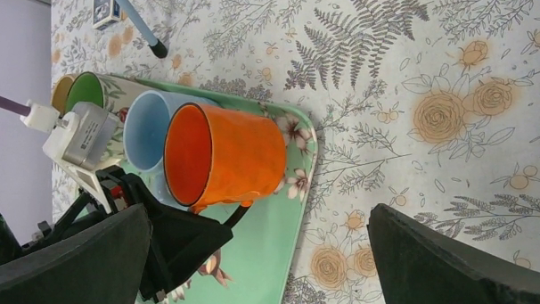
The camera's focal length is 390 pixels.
The way the pale blue mug at (146, 130) must go, vertically in the frame, to land at the mint-green flowered tray at (270, 303) is down.
to line up with the gripper, the pale blue mug at (146, 130) should go in the frame to the right.
From the camera's view, relative to the mint-green flowered tray at (270, 303), the pale blue mug at (146, 130) is on the left.
